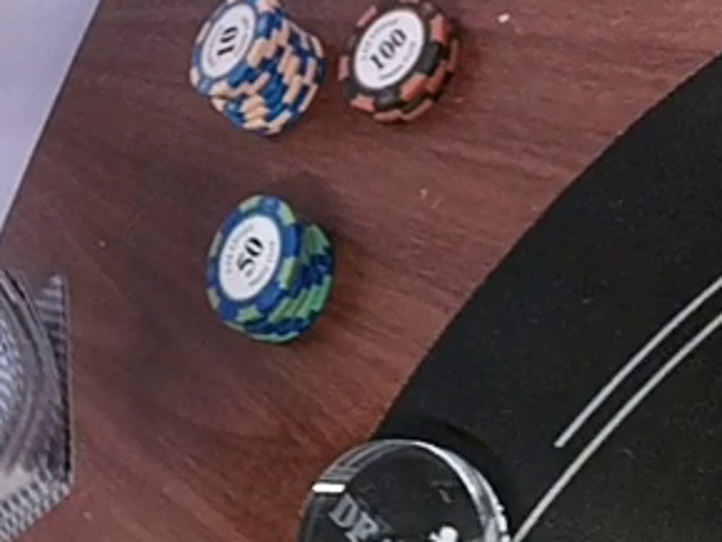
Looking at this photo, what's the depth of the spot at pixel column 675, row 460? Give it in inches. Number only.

6.7

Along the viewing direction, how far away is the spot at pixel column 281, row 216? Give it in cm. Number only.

25.1

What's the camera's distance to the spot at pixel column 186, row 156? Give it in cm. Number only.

32.7

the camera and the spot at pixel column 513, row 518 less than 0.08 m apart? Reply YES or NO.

NO

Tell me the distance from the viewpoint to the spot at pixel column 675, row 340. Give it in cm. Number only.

17.7

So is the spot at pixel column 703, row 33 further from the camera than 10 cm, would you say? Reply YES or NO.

YES

